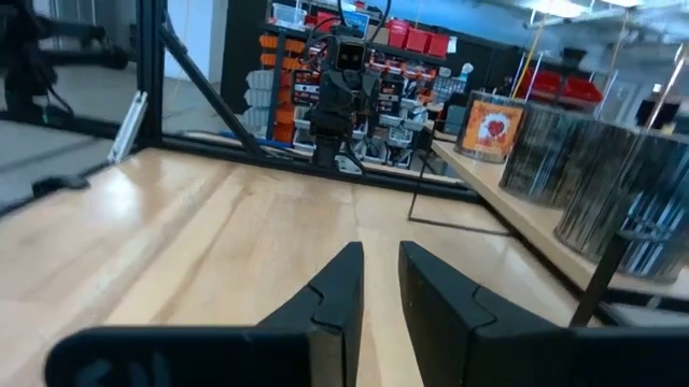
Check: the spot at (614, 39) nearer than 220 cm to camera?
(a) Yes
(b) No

(b)

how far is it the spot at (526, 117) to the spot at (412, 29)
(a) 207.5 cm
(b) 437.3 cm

(a)

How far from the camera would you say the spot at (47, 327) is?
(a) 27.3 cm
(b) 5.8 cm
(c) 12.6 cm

(a)

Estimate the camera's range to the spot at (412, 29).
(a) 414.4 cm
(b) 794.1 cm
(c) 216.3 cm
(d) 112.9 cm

(c)

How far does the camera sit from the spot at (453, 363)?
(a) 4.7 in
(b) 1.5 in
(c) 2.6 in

(c)

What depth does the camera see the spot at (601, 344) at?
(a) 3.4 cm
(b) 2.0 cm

(a)

